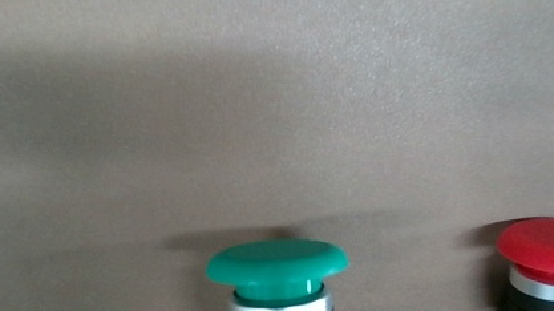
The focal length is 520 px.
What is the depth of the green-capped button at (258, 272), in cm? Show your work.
Physical span ≈ 3.6 cm
Endpoints: (206, 272), (340, 272)
Span in pixels = 340 - 206 = 134 px
Depth = focal length · physical span / span in pixels = 520 · 3.6 / 134 = 14.0 cm
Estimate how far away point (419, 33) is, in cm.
16.0
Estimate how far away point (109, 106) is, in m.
0.151
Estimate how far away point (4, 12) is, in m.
0.141
